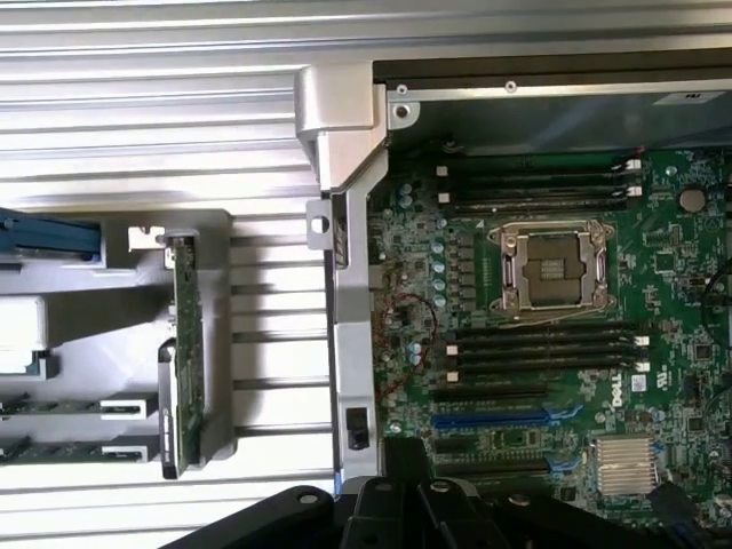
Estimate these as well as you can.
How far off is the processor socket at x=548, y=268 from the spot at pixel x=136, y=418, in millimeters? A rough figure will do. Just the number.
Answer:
343
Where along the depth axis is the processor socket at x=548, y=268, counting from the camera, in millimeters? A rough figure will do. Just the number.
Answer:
356
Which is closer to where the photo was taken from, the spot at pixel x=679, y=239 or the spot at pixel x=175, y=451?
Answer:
spot at pixel x=175, y=451
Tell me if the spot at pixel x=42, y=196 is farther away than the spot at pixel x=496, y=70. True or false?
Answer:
True
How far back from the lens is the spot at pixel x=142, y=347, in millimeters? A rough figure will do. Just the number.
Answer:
367
